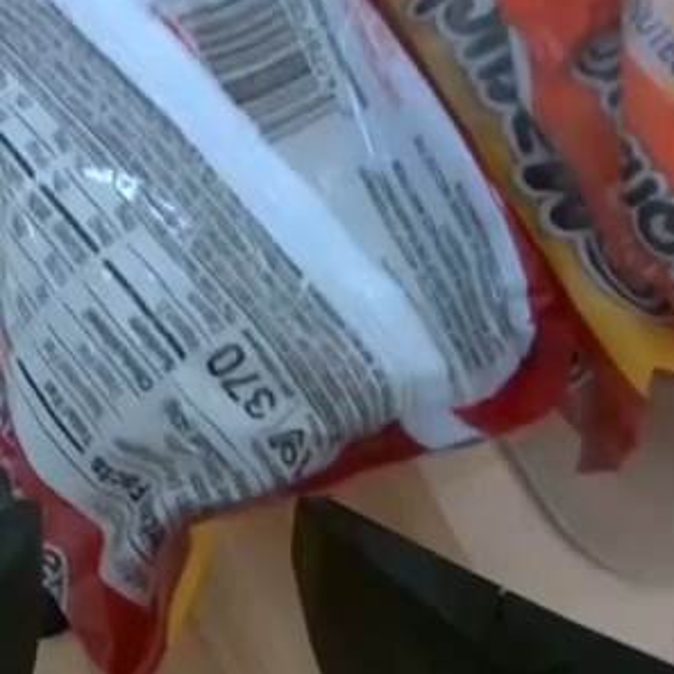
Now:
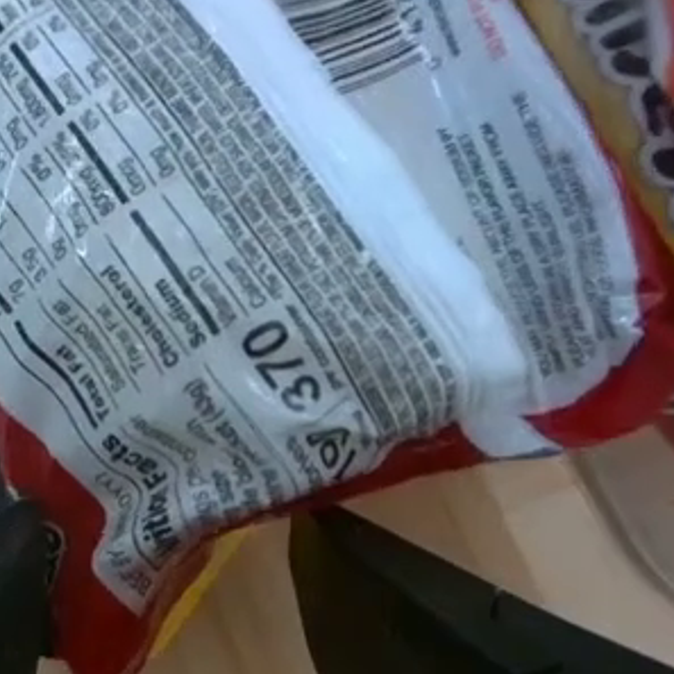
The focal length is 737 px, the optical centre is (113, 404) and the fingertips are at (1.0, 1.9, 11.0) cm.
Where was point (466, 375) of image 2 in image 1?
[397, 376]
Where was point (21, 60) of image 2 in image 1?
out of view
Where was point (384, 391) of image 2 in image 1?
[330, 395]
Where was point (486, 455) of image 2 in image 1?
[424, 446]
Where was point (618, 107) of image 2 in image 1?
[494, 132]
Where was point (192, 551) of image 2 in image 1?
[176, 543]
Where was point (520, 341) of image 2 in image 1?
[440, 344]
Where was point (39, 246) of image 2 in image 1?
[27, 294]
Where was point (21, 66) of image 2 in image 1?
out of view
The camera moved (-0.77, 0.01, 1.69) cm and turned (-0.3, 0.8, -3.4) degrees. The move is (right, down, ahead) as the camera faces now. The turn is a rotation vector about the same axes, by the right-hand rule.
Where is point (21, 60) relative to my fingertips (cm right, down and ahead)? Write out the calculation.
In image 1: out of view, so can't triangulate
Depth ≈ 9.9 cm
Right of the camera = (x - centre x) * depth / focal length = (21 - 113) * 9.9 / 737 = -1.2 cm
Down from the camera = (y - centre y) * depth / focal length = (60 - 404) * 9.9 / 737 = -4.6 cm
Offset = (right, down, depth) - fingertips = (-1.2, -4.6, 9.9) - (1.0, 1.9, 11.0) = (-2.2, -6.5, -1.1) cm
Between the fingers? no
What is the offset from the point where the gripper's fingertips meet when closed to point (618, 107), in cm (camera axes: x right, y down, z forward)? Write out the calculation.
In image 1: (494, 132)
Lens distortion: small
Without the rotation = (494, 132) rotated by (0.3, -0.8, 3.4) degrees = (497, 152)
Shift in x = 497 - 618 = -121 px
Pixels from centre = 497 - 113 = 384 px
Depth = (focal length * move right - pixels from centre * move ahead) / shift = (737 * (-0.77) - 384 * 1.69) / (-121) = (-567.49 - 648.96) / (-121) = -1216.45 / (-121) = 10.1 cm
Right of the camera = (x - centre x) * depth / focal length = (618 - 113) * 10.1 / 737 = 6.9 cm
Down from the camera = (y - centre y) * depth / focal length = (107 - 404) * 10.1 / 737 = -4.1 cm
Offset = (right, down, depth) - fingertips = (6.9, -4.1, 10.1) - (1.0, 1.9, 11.0) = (5.9, -6.0, -0.9) cm
Between the fingers? no
